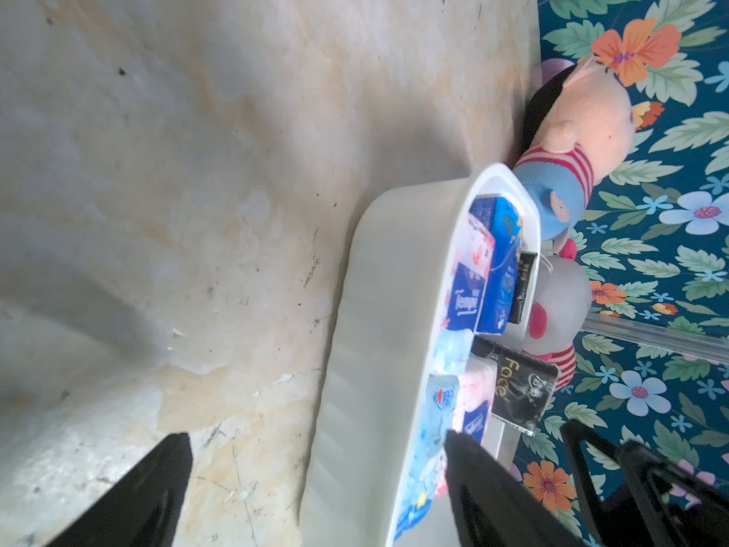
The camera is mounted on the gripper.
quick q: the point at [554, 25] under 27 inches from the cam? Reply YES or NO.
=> YES
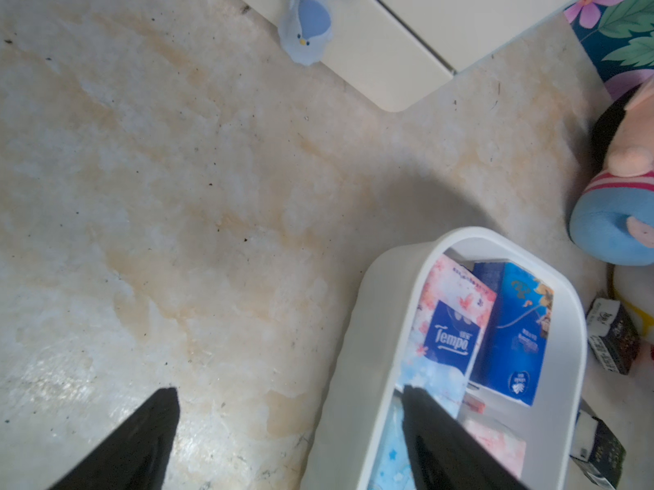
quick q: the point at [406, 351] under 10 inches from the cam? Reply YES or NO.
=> YES
